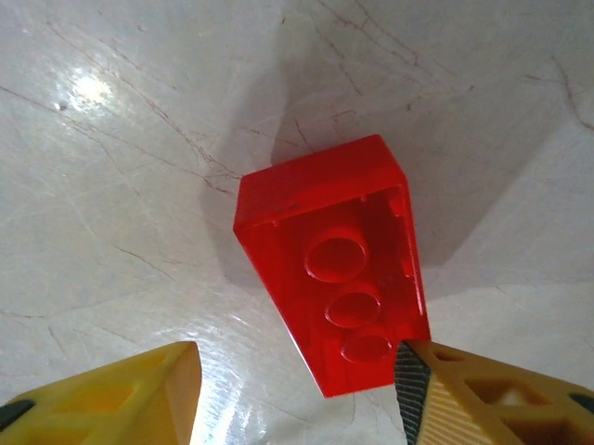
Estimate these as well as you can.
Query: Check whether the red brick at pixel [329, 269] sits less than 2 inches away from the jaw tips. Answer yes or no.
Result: Yes.
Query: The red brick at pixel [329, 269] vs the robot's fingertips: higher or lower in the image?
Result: Higher.
